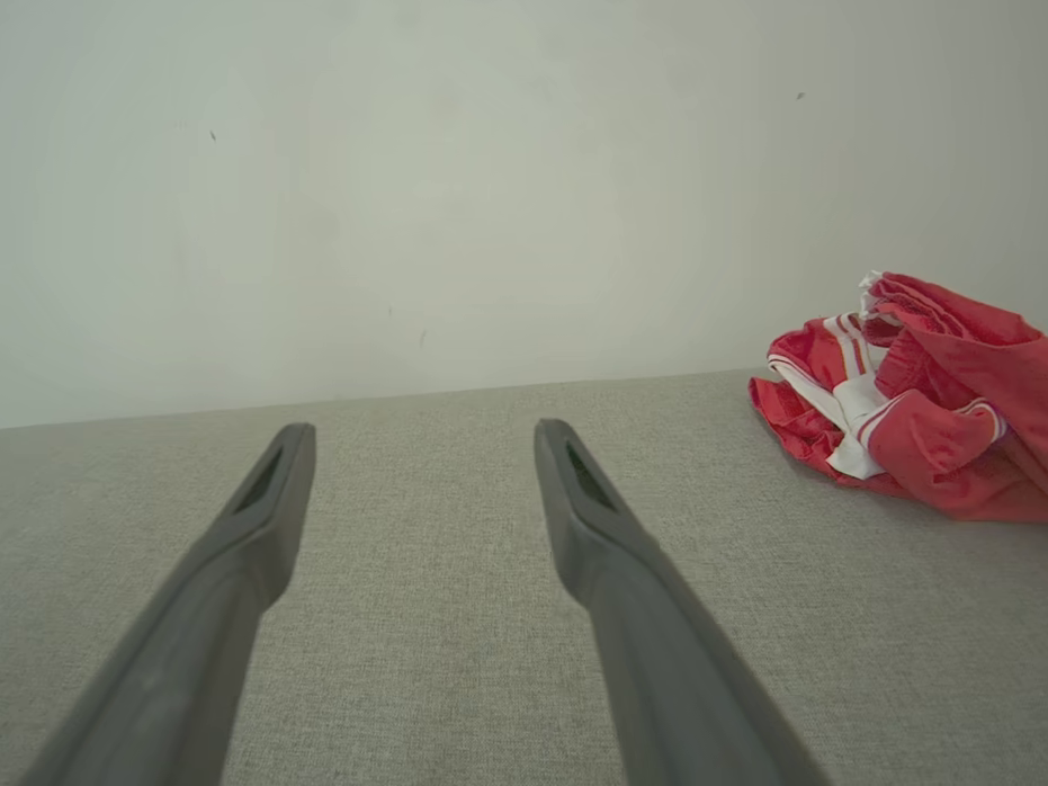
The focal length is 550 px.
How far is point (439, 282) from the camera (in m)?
0.617
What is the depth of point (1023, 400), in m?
0.235
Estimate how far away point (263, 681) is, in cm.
24.8
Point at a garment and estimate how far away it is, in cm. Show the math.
Location: (935, 404)
Edge pixels: (946, 512), (1005, 311)
Size in pixels = √((1005 − 946)² + (512 − 311)²) = 209 px
True size ≈ 10.3 cm
Distance from the camera = focal length × true size / size in pixels = 550 × 10.3 / 209 = 27.1 cm
